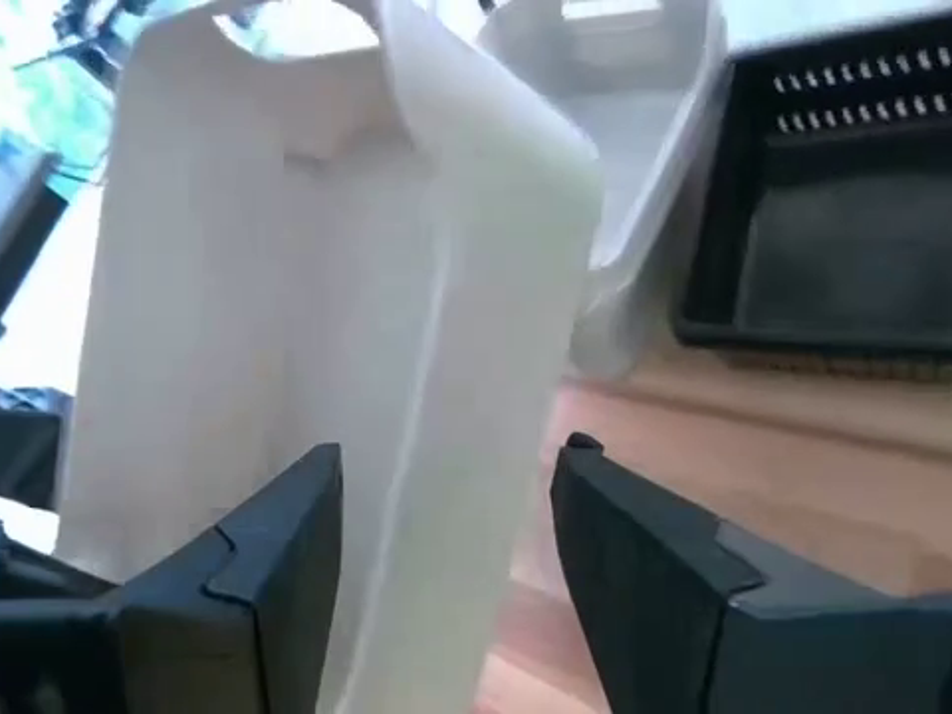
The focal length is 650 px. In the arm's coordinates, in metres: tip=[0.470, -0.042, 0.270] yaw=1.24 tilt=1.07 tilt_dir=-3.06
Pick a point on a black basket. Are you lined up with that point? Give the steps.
Black basket: at (851, 264)
Where the gripper would land if lowered vertically: (766, 666)
Error right in the picture: about 0.099 m
Error up in the picture: about 0.192 m
Picture right, in the arm's axes = (cos(yaw), sin(yaw)) = (cos(1.24), sin(1.24)) = (0.325, 0.946)
Picture up, in the arm's axes = (-sin(yaw), cos(yaw)) = (-0.946, 0.325)
Move = error right * picture right + error up * picture up = 0.099 * (0.325, 0.946) + 0.192 * (-0.946, 0.325) = (-0.149, 0.156) m
Target = tip + move = (0.470, -0.042) + (-0.149, 0.156) = (0.321, 0.114) m
Distance to move = sqrt((-0.149)^2 + 0.156^2) = 0.216 m
Lined up (within 0.02 m)? 0.216 >= 0.02, so no
